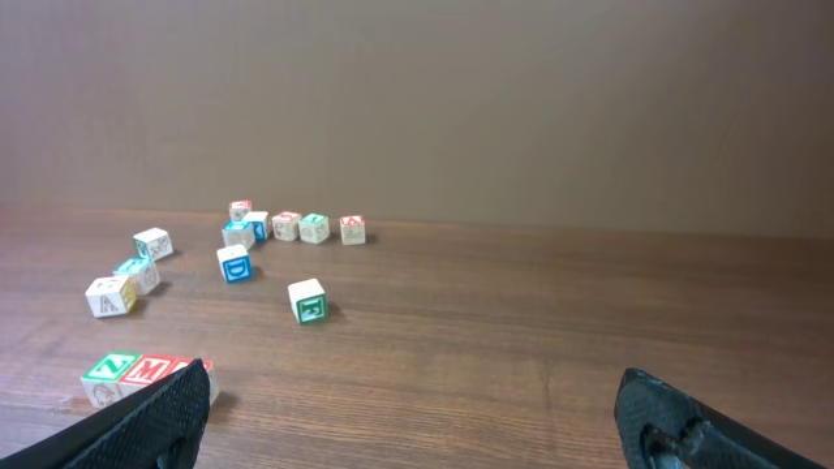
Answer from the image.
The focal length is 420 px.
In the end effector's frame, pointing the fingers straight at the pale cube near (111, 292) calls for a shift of 30 centimetres left and 16 centimetres down.
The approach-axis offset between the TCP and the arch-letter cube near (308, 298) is 27 centimetres.
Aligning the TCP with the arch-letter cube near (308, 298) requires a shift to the left.
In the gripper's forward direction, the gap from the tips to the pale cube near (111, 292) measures 28 centimetres.
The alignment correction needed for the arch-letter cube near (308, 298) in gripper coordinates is 10 centimetres left and 16 centimetres down.
